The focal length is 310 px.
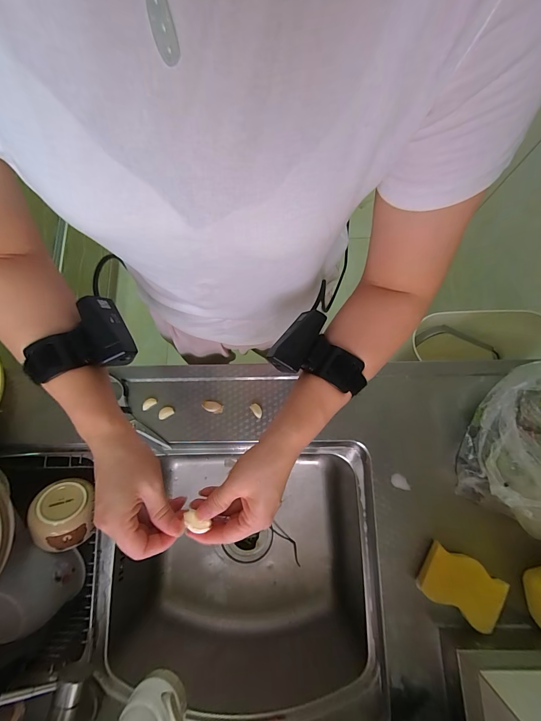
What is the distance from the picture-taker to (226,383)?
527 millimetres

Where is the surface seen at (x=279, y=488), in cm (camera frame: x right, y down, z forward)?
(0.9, 11.9, 28.9)

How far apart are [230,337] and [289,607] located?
56.7 centimetres

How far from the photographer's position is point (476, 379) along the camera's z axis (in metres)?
0.54

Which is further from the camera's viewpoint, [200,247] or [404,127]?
[200,247]

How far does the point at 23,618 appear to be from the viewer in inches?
18.63

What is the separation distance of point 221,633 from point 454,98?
82.2 cm

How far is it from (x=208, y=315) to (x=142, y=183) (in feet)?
0.63

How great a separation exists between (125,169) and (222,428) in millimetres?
393

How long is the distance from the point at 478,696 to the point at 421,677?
0.224ft

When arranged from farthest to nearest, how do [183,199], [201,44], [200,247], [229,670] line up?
1. [229,670]
2. [200,247]
3. [183,199]
4. [201,44]

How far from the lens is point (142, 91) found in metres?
0.17

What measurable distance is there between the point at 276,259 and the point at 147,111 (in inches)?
5.01

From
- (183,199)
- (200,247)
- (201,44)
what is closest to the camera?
(201,44)

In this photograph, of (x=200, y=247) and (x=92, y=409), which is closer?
(x=200, y=247)

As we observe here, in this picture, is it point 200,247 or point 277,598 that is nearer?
point 200,247

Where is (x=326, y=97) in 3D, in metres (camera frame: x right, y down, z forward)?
(0.029, -0.136, 0.162)

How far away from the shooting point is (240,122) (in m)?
0.17

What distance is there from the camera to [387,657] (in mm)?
439

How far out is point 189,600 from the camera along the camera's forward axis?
2.021 feet

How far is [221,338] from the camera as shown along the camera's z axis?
0.45 meters

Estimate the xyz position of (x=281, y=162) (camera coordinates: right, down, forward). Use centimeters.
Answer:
(0.7, -11.9, 18.6)

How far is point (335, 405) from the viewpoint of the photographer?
0.30 metres
